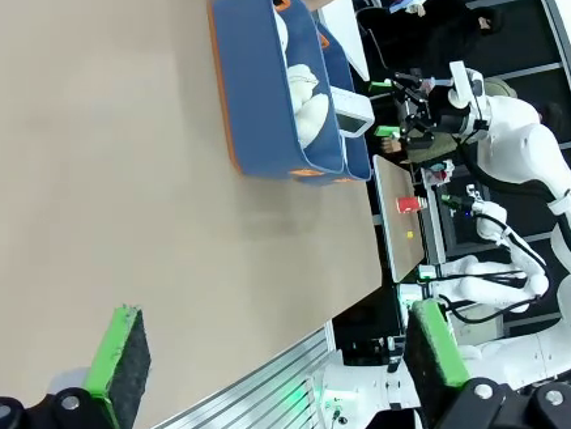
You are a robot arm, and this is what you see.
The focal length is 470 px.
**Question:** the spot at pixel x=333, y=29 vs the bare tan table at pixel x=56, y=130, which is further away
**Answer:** the spot at pixel x=333, y=29

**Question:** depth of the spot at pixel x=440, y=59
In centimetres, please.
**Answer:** Approximately 307.8cm.

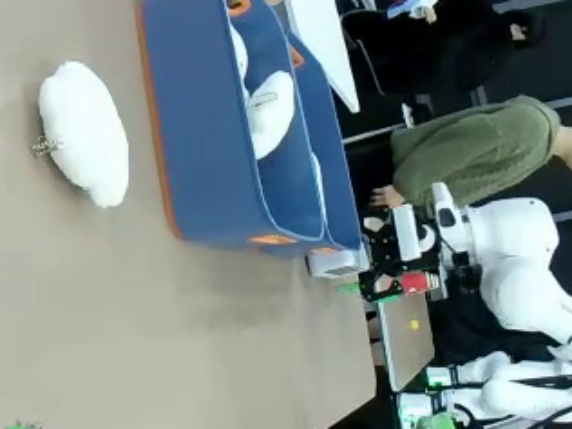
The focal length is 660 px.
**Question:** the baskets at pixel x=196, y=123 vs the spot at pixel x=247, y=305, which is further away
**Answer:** the spot at pixel x=247, y=305

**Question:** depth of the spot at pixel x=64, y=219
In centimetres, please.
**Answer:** Approximately 47.2cm.

